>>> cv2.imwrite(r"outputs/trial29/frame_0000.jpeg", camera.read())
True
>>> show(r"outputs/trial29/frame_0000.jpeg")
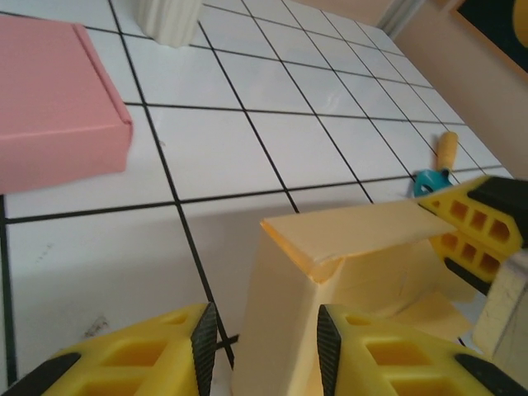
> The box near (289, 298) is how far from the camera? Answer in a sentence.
Measured from the camera, the box near (289, 298) is 4.9 in away.
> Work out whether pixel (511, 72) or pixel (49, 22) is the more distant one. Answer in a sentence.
Depth comparison of pixel (511, 72) and pixel (49, 22): the farther is pixel (511, 72).
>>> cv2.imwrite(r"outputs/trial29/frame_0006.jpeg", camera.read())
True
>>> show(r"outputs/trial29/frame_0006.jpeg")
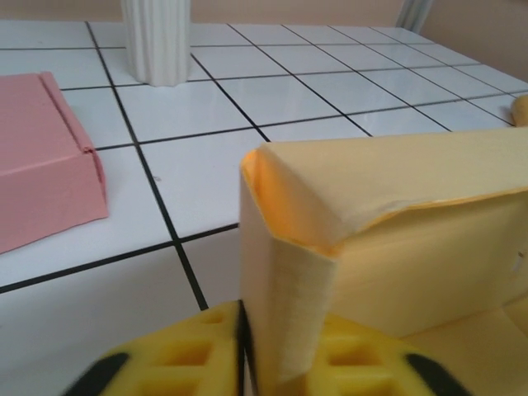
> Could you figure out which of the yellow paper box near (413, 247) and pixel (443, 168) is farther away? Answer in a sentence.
Of the yellow paper box near (413, 247) and pixel (443, 168), the one sitting further away is the yellow paper box near (413, 247).
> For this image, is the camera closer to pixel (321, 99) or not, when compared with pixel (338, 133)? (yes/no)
No
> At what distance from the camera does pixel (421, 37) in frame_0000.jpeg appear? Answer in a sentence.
In camera coordinates, pixel (421, 37) in frame_0000.jpeg has a depth of 28.4 in.
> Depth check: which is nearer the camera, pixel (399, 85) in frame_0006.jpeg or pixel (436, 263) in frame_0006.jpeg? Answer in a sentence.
Weighing pixel (399, 85) in frame_0006.jpeg against pixel (436, 263) in frame_0006.jpeg for camera distance, the nearer is pixel (436, 263) in frame_0006.jpeg.
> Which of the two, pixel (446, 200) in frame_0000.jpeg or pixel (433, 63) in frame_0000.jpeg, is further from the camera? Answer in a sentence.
Looking at pixel (446, 200) in frame_0000.jpeg and pixel (433, 63) in frame_0000.jpeg, the one further back is pixel (433, 63) in frame_0000.jpeg.
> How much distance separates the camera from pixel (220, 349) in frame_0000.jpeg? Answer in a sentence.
In camera coordinates, pixel (220, 349) in frame_0000.jpeg has a depth of 7.4 in.
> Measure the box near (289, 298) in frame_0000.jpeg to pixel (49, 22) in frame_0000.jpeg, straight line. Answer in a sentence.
The box near (289, 298) in frame_0000.jpeg and pixel (49, 22) in frame_0000.jpeg sit about 9.5 in from each other.
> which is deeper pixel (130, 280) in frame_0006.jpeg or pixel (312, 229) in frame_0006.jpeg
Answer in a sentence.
Between pixel (130, 280) in frame_0006.jpeg and pixel (312, 229) in frame_0006.jpeg, the greater distance from the camera belongs to pixel (130, 280) in frame_0006.jpeg.
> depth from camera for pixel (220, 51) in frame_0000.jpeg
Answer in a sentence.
The camera is separated from pixel (220, 51) in frame_0000.jpeg by 14.8 in.
